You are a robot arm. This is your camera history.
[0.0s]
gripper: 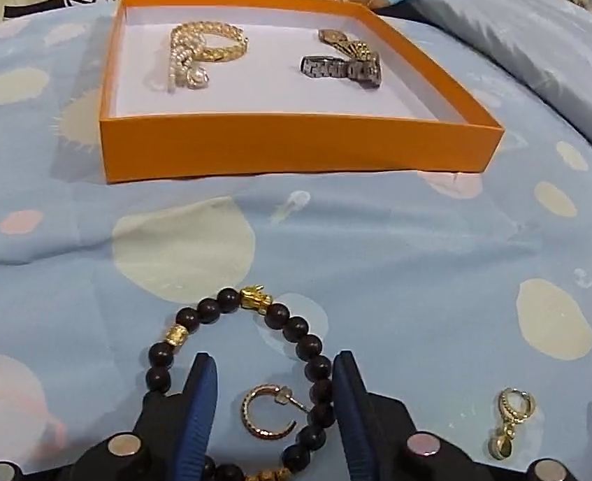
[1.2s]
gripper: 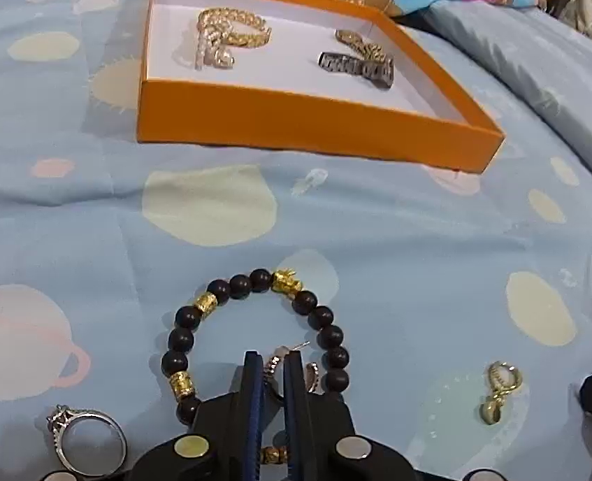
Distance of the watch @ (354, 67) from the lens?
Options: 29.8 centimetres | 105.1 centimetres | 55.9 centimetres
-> 29.8 centimetres
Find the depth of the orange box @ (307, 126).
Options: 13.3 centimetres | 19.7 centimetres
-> 19.7 centimetres
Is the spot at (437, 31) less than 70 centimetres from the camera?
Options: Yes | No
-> Yes
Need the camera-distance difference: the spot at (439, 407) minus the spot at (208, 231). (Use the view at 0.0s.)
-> -3.0 centimetres
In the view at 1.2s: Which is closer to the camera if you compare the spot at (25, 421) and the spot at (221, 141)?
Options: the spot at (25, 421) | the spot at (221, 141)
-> the spot at (25, 421)
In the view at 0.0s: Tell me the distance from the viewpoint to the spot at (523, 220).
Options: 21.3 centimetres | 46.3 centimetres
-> 21.3 centimetres
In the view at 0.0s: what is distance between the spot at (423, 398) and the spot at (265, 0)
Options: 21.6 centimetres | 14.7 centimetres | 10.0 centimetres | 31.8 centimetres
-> 31.8 centimetres
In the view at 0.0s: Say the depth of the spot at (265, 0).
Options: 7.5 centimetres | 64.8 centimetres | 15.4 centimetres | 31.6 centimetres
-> 31.6 centimetres
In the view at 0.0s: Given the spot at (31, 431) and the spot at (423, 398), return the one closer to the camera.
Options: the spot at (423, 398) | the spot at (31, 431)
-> the spot at (31, 431)
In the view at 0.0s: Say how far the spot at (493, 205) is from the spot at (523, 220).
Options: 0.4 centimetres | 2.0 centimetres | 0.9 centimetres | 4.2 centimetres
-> 2.0 centimetres
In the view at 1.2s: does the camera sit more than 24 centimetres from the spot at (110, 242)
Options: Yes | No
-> No
